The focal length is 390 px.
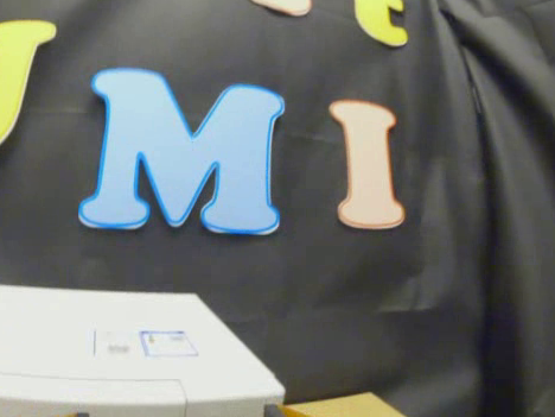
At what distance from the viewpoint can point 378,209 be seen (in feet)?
2.713

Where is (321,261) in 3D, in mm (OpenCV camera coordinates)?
(92, 118, 754)

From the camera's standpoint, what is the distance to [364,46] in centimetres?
88.4

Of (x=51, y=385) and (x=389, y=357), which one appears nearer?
(x=51, y=385)

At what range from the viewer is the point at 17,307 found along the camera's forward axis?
0.323m

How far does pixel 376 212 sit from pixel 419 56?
0.577 meters

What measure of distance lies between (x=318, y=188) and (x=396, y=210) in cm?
21.0

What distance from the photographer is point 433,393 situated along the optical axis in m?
0.795

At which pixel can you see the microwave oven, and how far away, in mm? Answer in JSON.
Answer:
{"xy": [31, 402], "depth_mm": 169}

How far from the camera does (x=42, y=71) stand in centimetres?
53.6

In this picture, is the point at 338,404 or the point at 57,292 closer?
the point at 57,292

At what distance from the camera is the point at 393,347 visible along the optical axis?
0.781 metres

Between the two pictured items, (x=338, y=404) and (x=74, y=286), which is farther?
(x=338, y=404)

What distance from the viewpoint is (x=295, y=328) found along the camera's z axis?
2.338 feet

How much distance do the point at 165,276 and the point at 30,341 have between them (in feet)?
1.259

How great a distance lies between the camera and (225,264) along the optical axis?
0.679m

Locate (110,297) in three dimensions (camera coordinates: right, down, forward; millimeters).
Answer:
(-204, 126, 426)

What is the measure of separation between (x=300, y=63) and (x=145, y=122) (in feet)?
1.254
